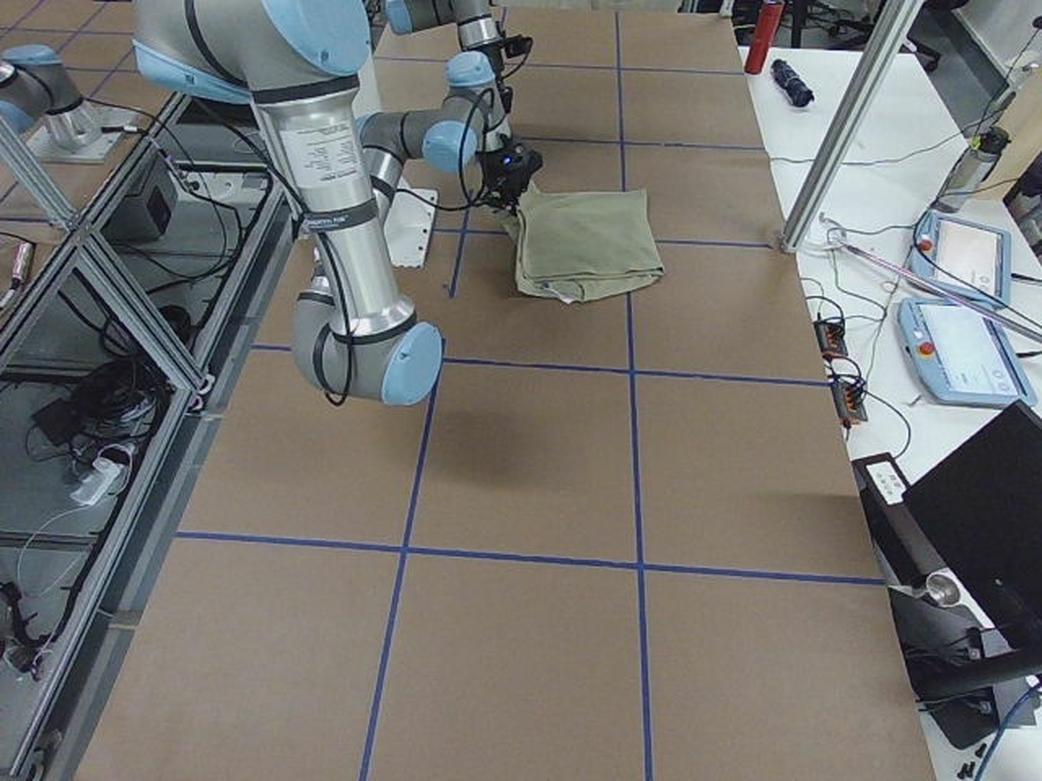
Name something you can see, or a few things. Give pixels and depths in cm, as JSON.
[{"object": "red bottle", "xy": [764, 34], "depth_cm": 200.2}, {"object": "aluminium frame post", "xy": [889, 26], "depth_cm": 101.9}, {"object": "grey water bottle", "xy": [969, 171], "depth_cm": 157.9}, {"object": "aluminium frame rack", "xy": [126, 322], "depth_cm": 177.7}, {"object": "white power strip", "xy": [103, 474], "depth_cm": 184.9}, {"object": "black control box", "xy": [144, 215], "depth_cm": 242.2}]
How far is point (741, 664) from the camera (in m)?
0.919
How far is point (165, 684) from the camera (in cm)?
90.3
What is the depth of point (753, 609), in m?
0.966
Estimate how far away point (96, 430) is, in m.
1.949
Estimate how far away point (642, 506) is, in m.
1.064
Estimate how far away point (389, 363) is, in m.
0.786
